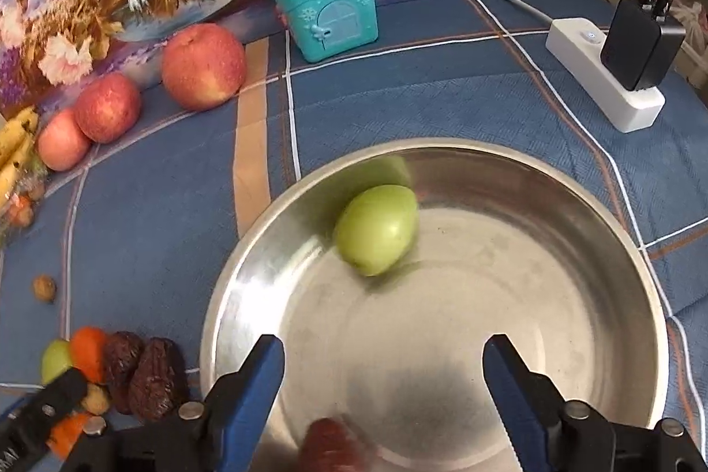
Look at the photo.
If the picture were reflected across its vertical centre line, is the green fruit at x=378, y=229 then to the left or right of the power strip?
A: right
B: left
A

Should the camera pan left to bring the power strip to the centre of the shot?
A: yes
B: no
B

